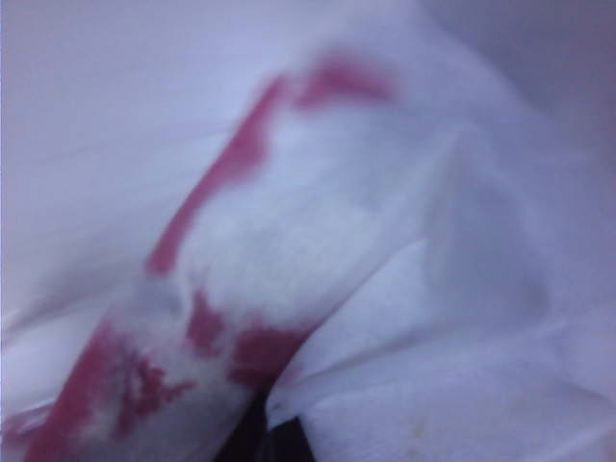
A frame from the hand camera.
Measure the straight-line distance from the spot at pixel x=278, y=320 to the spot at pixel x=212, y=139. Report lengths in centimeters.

4.4

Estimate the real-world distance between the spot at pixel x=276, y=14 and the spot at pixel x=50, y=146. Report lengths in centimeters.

5.7

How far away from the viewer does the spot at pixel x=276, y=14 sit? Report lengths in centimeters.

9.9

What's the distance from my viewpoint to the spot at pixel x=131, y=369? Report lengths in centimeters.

9.8

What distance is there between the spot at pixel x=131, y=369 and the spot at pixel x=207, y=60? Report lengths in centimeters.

7.1

